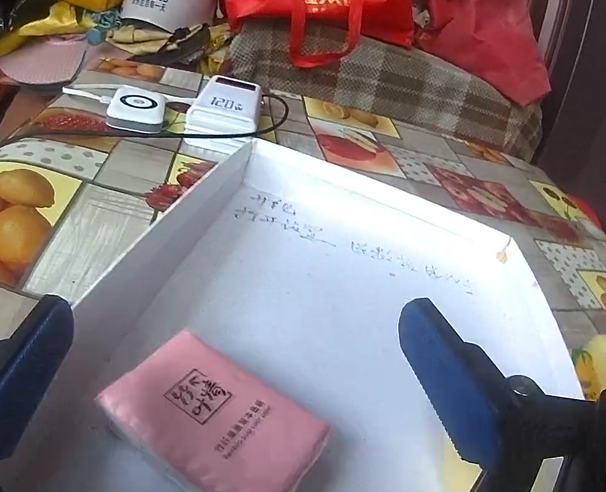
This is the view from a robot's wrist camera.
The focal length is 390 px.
I'd like the distance from the camera to the surface at (78, 212). (in cm) Reply in plain English.
It's roughly 22.9 centimetres from the lens.
what depth is the surface at (173, 453) at
(in cm) Reply in plain English.
About 10.6 centimetres.
Is the camera closer to the surface at (471, 419) than to the surface at (211, 303)?
Yes
Compute the depth of the surface at (467, 260) in camera coordinates. (in cm) Reply in plain English.
32.2 centimetres or so.
camera to the surface at (407, 311) distance pls
(in cm) Reply in plain English.
Roughly 11.2 centimetres from the viewpoint.
distance camera the surface at (360, 30)
(in cm) Reply in plain English.
That's 66.2 centimetres.
How far do you reckon the surface at (211, 303) is from the surface at (471, 419) in cm? Reply in plain English.
15.5 centimetres or so.
Quick check: how far is the surface at (173, 453) from the surface at (467, 260) in cm? Reply in plain English.
28.6 centimetres
